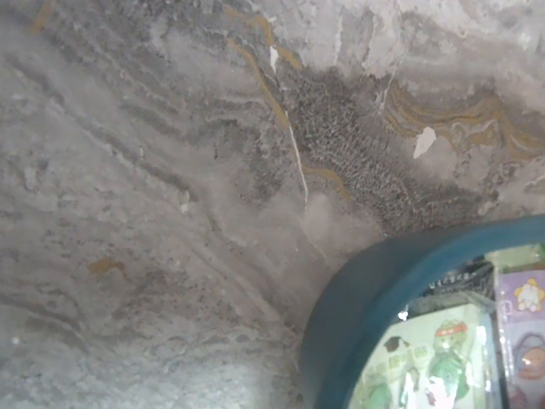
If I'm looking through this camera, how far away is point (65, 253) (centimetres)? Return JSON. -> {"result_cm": 13.6}
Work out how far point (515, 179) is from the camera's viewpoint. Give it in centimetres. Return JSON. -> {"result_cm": 15.3}
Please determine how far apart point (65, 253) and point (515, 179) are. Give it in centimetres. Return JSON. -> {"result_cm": 16.1}
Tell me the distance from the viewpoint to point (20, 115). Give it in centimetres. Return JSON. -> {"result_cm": 13.2}
